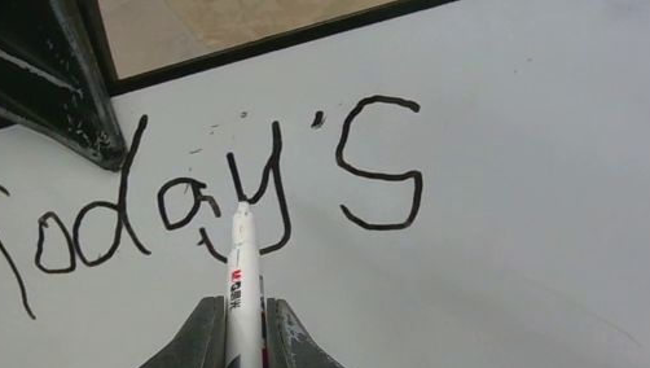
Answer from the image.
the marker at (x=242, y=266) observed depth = 0.146 metres
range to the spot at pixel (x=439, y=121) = 0.223 metres
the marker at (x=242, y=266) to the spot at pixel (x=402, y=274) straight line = 0.111 metres
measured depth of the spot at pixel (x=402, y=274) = 0.242 metres
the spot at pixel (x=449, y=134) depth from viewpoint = 0.224 metres
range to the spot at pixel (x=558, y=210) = 0.228 metres
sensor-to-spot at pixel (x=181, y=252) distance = 0.245 metres
